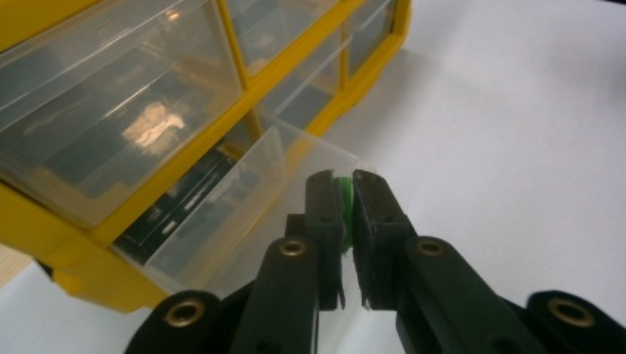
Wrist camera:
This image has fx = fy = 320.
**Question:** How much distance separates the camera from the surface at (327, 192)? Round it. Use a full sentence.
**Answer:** The image puts the surface at (327, 192) at a depth of 4 inches.

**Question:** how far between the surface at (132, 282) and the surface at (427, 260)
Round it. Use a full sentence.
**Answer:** As the crow flies, the surface at (132, 282) to the surface at (427, 260) is 7 inches.

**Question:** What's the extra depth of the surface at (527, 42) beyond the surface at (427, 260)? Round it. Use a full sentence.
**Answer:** The depth gap between the surface at (427, 260) and the farther surface at (527, 42) is 13 inches.

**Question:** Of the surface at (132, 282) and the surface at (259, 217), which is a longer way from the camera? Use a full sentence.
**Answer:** Comparing how far the surface at (132, 282) and the surface at (259, 217) are from the camera, the farther is the surface at (259, 217).

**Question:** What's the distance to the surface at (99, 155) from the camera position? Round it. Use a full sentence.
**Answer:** The surface at (99, 155) appears at a camera distance of 6 inches.

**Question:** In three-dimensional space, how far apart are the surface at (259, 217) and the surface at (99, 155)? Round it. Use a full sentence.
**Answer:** The distance from the surface at (259, 217) to the surface at (99, 155) is 6 inches.

